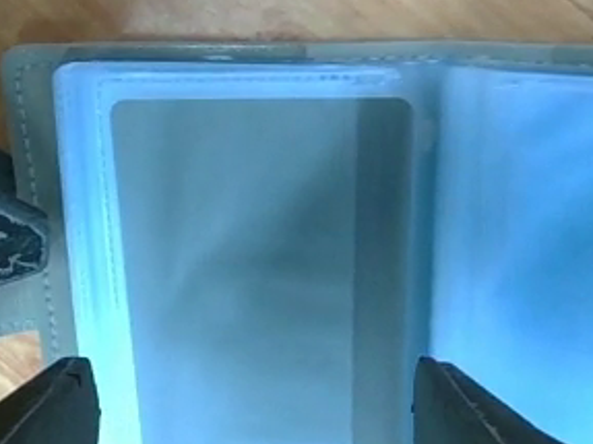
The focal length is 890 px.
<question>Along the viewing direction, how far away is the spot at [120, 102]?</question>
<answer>around 15.8 cm</answer>
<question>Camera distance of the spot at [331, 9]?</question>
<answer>around 16.2 cm</answer>
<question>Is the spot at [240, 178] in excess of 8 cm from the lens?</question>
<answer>yes</answer>
